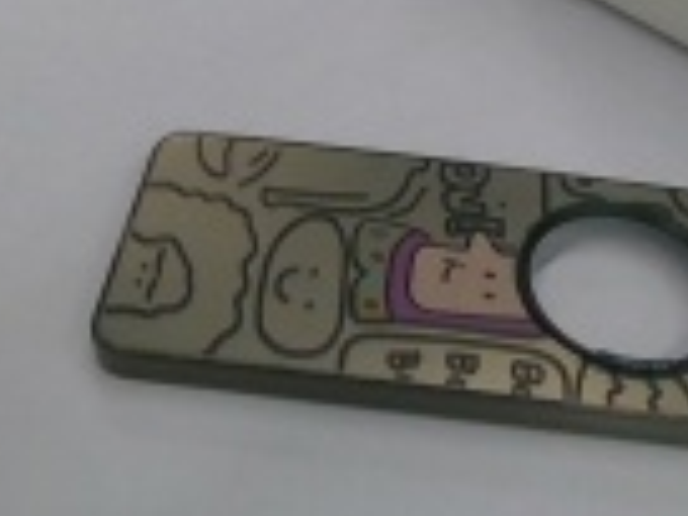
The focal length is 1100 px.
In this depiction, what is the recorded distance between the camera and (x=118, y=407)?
262 mm

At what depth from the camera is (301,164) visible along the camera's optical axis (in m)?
0.304

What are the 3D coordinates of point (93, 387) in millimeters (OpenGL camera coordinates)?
(-60, -30, -266)

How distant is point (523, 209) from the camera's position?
297 millimetres

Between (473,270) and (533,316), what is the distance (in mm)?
20

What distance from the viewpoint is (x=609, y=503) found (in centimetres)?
25.2

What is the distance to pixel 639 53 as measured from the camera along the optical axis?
366 mm

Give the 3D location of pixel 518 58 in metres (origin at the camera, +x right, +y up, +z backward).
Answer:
(0.058, 0.067, -0.361)

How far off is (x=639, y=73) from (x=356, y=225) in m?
0.128

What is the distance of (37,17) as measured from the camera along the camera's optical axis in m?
0.362

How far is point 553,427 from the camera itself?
264mm

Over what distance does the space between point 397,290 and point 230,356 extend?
0.045 metres

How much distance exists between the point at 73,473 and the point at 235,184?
88 millimetres

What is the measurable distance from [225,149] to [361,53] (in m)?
0.075

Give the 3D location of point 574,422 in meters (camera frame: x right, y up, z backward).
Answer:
(0.054, -0.038, -0.262)

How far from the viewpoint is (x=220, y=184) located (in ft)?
0.973

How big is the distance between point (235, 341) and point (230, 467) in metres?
0.029

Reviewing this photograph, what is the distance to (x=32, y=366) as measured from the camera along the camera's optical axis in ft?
0.880
